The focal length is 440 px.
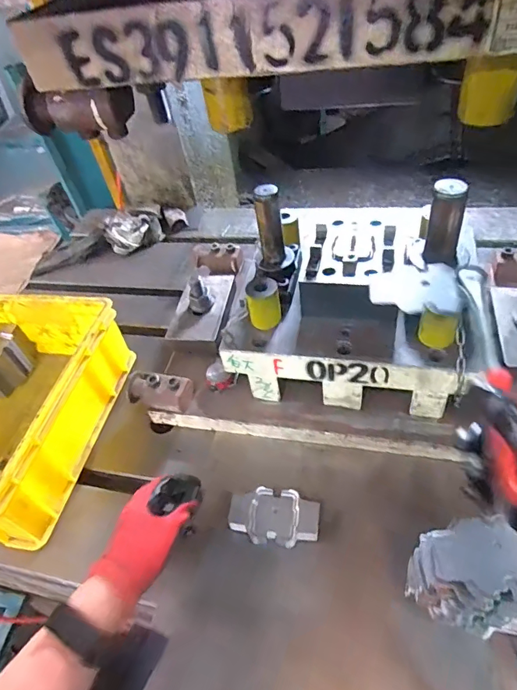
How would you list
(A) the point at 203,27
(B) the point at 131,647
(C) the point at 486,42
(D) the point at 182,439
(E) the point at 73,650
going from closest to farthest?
(C) the point at 486,42, (A) the point at 203,27, (E) the point at 73,650, (B) the point at 131,647, (D) the point at 182,439

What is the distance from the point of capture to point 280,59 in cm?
32.1

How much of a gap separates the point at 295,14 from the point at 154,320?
556 millimetres

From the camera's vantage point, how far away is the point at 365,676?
0.434 meters

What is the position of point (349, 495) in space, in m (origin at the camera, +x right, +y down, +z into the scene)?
(0.112, 0.184, 0.544)

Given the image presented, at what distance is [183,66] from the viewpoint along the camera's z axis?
0.340 meters

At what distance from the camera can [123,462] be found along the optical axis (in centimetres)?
64.6

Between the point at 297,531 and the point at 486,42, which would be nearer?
the point at 486,42

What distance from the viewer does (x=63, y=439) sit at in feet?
2.037

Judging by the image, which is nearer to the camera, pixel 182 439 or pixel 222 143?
pixel 182 439

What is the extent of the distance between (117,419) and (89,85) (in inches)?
18.02

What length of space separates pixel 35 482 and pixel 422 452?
1.655 feet

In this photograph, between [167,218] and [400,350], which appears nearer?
[400,350]

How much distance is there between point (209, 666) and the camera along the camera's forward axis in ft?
1.497

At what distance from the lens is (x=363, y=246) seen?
58.1 centimetres

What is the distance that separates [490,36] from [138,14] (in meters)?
0.242

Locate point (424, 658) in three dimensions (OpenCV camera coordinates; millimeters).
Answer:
(162, 304, 431)

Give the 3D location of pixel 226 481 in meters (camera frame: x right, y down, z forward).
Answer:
(-0.042, 0.178, 0.580)

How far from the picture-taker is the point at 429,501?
0.523 m

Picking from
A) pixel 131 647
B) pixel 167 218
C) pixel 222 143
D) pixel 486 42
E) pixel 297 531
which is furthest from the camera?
pixel 222 143

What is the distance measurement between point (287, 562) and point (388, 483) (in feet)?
0.503

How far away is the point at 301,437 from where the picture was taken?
590 mm

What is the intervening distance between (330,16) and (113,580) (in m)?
0.488
